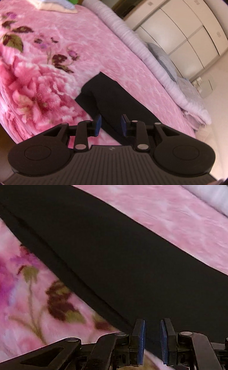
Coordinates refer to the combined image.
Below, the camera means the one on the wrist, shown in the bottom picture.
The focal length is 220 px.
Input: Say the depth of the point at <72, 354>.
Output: Approximately 8.1 cm
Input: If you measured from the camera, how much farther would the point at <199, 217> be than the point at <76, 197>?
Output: Approximately 22.8 cm
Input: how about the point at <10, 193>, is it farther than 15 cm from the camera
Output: Yes
